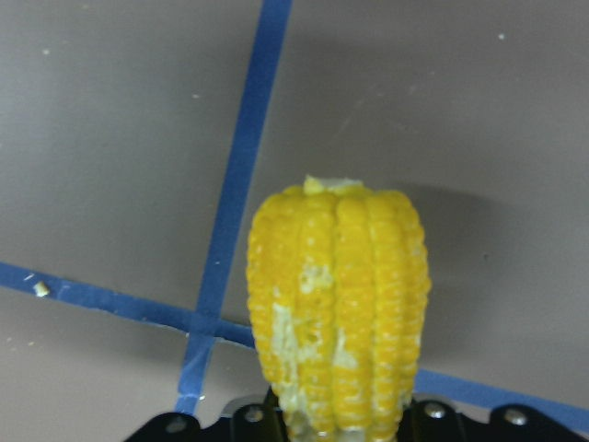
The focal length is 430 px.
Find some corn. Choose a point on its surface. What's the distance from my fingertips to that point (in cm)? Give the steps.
Where the fingertips would meet: at (330, 375), depth ≈ 16.0 cm
Corn: at (338, 280), depth ≈ 10.8 cm
Forward = object depth − fingertip depth = 10.8 − 16.0 = -5.2 cm
Right of the fingertips ≈ -0.2 cm
Down from the fingertips ≈ -4.3 cm
Total distance = √(forward² + right² + down²) = √((-5.2)² + (-0.2)² + (-4.3)²) = 6.8 cm
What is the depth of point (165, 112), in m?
0.159
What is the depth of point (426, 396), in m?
0.127
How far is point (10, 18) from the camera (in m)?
0.154
